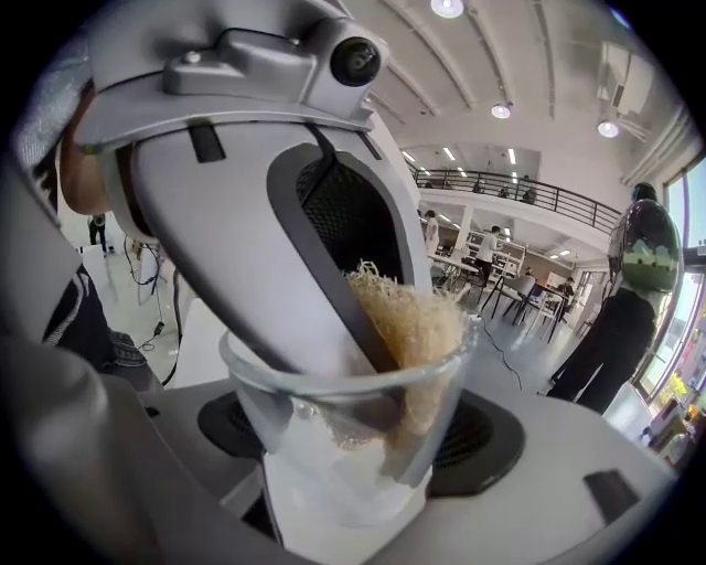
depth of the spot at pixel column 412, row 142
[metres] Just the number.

5.58

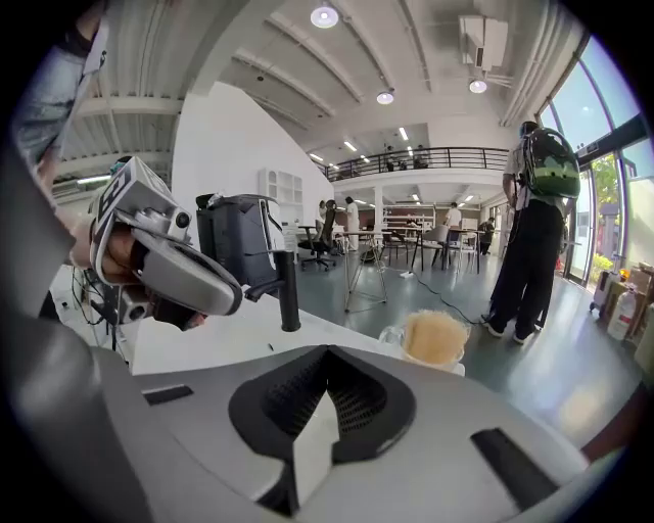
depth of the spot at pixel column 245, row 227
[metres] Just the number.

1.36

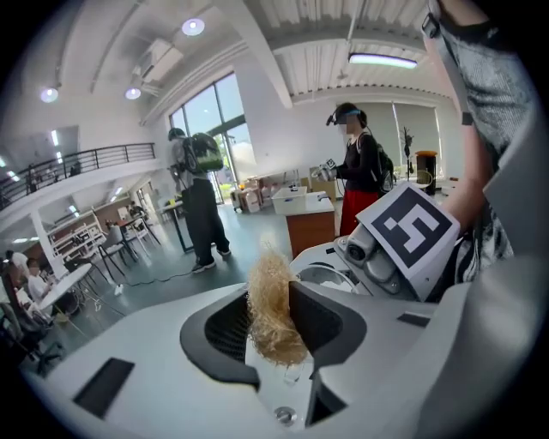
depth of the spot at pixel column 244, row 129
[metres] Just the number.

3.62

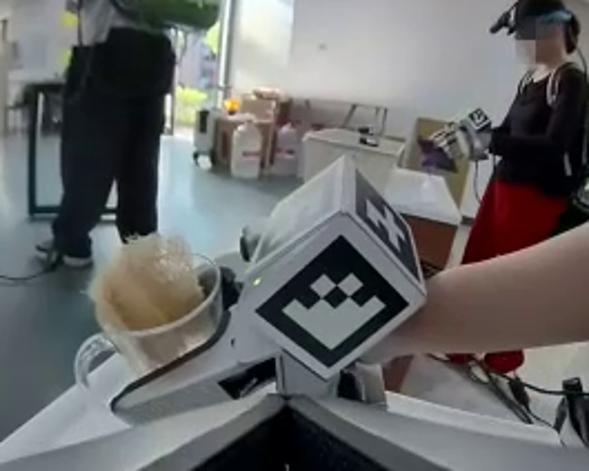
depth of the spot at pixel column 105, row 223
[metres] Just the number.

1.71

